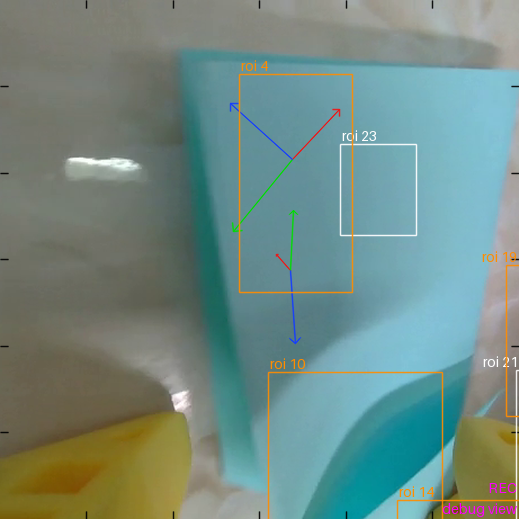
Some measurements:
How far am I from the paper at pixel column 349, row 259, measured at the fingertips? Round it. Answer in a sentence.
The gap between the jaw tips and the paper at pixel column 349, row 259 is about 4 centimeters.

